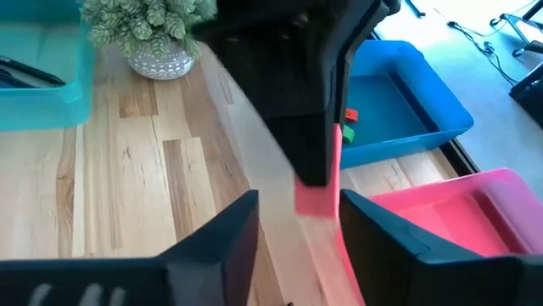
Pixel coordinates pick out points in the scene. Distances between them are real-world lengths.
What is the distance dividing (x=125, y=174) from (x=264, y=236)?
0.164m

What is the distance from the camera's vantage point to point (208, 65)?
16.45 inches

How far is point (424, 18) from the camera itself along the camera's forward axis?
108.36 inches

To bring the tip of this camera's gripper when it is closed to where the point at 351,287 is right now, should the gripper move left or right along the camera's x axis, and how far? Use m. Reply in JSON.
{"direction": "right", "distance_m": 0.068}

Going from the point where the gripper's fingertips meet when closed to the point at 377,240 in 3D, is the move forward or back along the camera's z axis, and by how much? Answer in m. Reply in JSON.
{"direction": "back", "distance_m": 0.033}

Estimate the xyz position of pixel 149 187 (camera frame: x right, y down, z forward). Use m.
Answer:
(-0.137, 0.036, 0.295)

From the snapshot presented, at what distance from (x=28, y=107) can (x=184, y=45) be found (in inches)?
6.58

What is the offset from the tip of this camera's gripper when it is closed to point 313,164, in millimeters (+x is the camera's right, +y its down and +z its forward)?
(5, -14, 6)

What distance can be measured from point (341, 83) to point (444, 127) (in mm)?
376

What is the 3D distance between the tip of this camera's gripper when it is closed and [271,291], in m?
0.199

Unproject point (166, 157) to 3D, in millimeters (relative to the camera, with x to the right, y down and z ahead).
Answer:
(-128, 5, 318)

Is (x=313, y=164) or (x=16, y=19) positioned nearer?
(x=313, y=164)

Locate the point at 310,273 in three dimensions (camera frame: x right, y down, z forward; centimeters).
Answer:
(3.5, 12.5, 28.9)

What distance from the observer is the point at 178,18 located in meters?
0.294

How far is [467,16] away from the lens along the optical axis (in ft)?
9.742

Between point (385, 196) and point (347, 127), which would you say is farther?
point (347, 127)

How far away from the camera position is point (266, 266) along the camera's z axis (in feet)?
0.923

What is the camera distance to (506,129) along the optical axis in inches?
81.40

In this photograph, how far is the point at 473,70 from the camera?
2.442 m

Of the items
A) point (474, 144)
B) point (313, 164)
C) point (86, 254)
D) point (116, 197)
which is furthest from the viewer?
point (474, 144)

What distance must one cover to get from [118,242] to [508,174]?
0.470 metres

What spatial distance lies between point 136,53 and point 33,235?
0.214 m

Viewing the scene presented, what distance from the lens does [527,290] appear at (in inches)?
1.45

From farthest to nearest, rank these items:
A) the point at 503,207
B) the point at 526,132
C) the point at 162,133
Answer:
the point at 526,132 > the point at 503,207 > the point at 162,133

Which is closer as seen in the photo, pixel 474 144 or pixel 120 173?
pixel 120 173

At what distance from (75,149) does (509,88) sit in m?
3.150

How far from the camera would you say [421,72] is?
456 mm
